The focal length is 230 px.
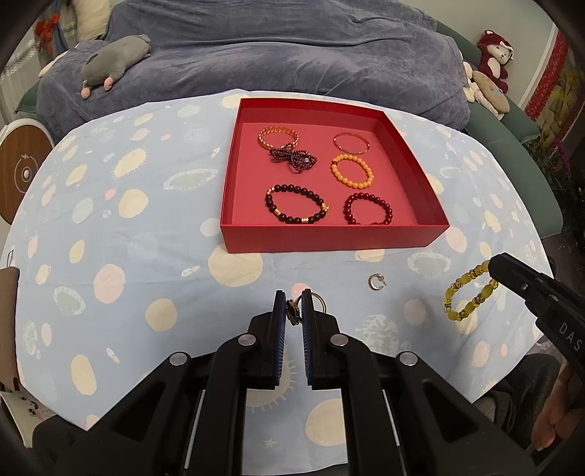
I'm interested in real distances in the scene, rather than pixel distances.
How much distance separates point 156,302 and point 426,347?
279mm

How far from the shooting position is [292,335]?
0.19 meters

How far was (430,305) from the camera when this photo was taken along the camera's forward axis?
0.21 metres

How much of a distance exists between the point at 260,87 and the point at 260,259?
0.76 meters

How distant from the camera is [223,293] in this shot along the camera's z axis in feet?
0.65

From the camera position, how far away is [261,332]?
86 mm

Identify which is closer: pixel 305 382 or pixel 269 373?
pixel 269 373

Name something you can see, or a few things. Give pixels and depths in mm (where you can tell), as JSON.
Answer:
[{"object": "pale blue cloth", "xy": [121, 234], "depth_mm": 210}, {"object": "yellow bead bracelet", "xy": [470, 293]}, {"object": "earring", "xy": [377, 283], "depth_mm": 220}, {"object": "red box", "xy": [329, 238], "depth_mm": 207}]

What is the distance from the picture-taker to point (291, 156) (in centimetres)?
28.2

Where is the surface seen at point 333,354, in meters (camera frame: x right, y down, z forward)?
(0.014, 0.041, 0.071)

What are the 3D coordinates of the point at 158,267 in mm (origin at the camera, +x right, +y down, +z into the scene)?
(-138, 31, 200)

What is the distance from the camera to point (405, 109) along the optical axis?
31.77 inches

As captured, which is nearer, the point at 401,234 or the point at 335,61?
the point at 401,234

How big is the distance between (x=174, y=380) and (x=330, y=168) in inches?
11.54

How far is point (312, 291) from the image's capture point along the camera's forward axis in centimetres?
20.9

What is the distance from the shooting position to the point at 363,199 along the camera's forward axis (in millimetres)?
274

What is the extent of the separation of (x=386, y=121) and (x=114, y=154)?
46.4cm
